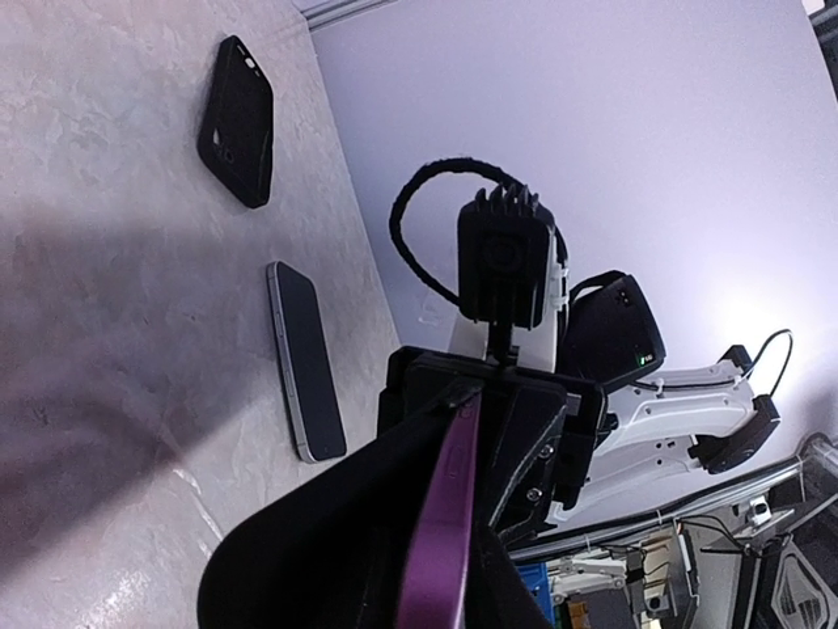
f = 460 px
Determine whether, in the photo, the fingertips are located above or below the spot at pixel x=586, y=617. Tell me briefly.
In the photo, the fingertips are above the spot at pixel x=586, y=617.
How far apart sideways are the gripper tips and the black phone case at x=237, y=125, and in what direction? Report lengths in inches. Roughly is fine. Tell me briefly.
I'd say 5 in to the left.
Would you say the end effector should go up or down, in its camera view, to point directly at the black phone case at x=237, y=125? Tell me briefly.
The answer is up.
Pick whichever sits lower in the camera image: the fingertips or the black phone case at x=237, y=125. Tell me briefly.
The fingertips are lower in the camera image.
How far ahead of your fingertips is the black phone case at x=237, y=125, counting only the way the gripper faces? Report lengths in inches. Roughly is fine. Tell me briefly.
About 11 in.
